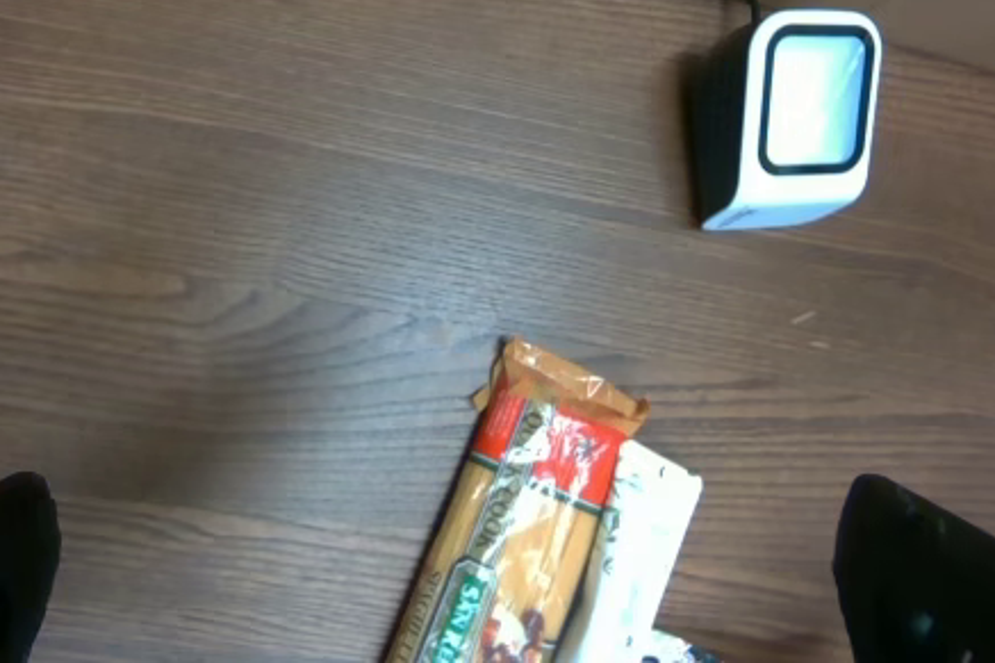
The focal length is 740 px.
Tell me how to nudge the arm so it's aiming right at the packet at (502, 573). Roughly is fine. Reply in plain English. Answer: The end effector points straight at the packet at (502, 573) after shifting 4 cm right and 26 cm down.
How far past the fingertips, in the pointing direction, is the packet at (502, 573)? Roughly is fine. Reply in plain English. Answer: Depth-wise, along the approach, the packet at (502, 573) lies in front of the fingers by 21 cm.
